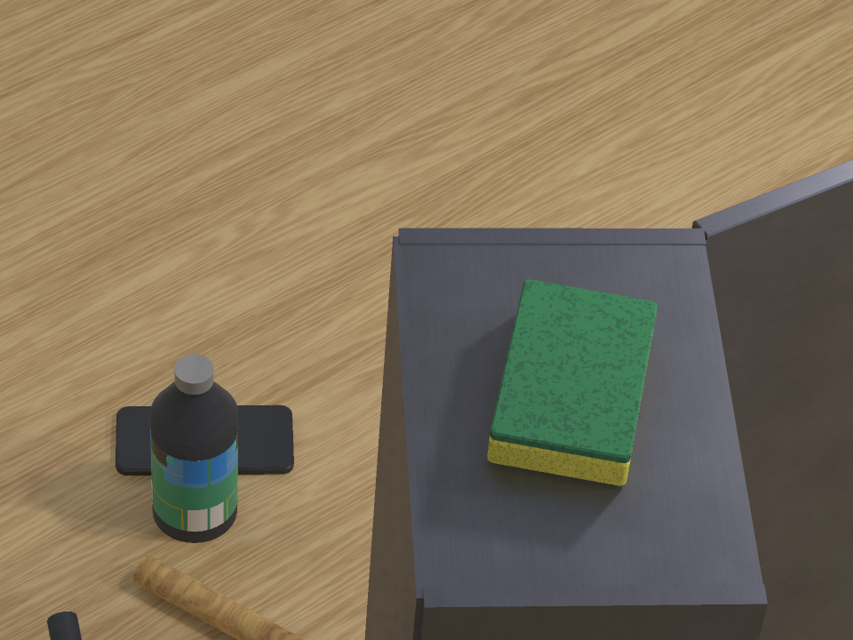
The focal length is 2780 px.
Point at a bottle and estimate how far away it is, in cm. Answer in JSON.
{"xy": [194, 454], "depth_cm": 214.0}
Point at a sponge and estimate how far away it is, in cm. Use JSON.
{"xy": [572, 382], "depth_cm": 142.3}
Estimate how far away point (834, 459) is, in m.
1.79
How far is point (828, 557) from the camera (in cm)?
188.0
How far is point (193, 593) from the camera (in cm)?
215.7
